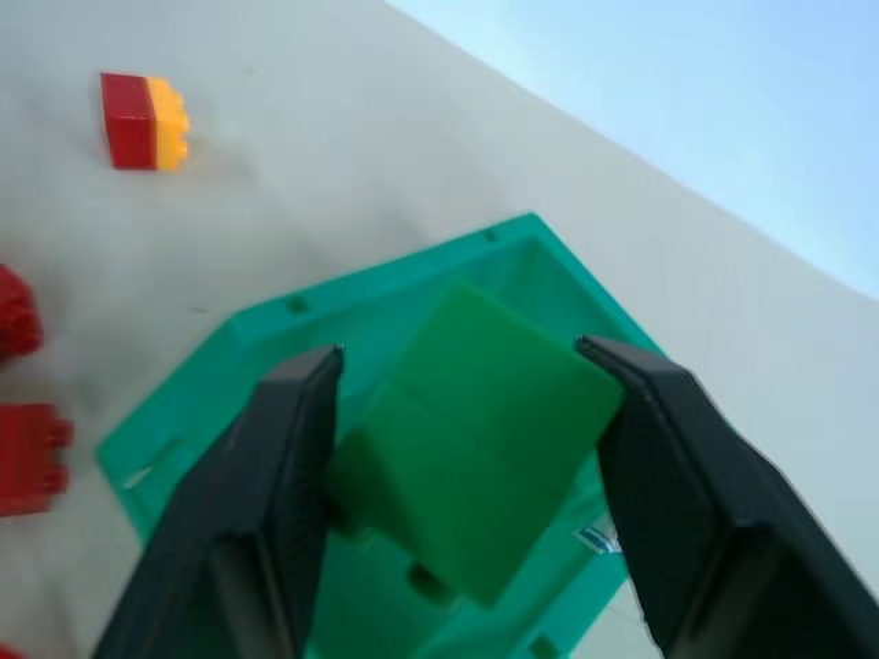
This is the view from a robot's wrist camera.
The distance from the camera to the green block located at (473,438) is 3.3 inches.
The real-world width of the green block located at (473,438) is close to 1.3 inches.
